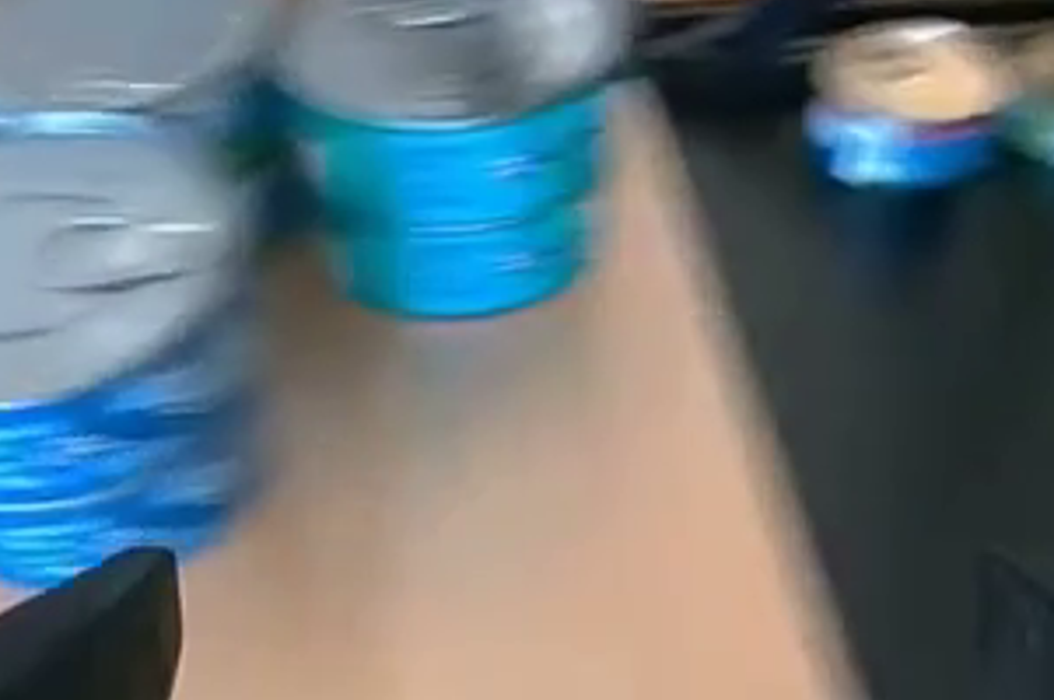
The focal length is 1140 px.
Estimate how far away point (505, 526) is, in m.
0.249
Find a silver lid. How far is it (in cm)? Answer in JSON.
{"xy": [33, 264], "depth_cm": 22.1}
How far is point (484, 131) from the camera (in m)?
0.251
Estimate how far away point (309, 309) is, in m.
0.296
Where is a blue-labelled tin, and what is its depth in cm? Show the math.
Pixel: (453, 40)
Edge pixels: (278, 77), (607, 77)
Span in the image = 607 - 278 = 329 px
Physical span ≈ 7.5 cm
Depth = focal length × physical span / span in the image = 1140 × 7.5 / 329 = 26.0 cm
